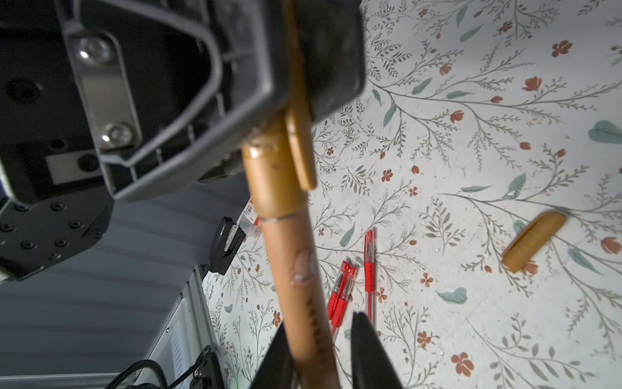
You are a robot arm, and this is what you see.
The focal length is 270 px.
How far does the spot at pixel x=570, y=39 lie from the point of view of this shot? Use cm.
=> 24.2 centimeters
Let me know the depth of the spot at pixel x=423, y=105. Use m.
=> 0.346 meters
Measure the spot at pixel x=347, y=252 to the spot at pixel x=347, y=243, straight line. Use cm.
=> 1.1 centimeters
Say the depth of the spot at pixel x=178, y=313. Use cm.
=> 63.9 centimeters
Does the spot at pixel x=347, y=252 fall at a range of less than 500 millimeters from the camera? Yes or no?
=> Yes
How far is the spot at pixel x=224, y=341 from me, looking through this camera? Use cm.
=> 48.7 centimeters
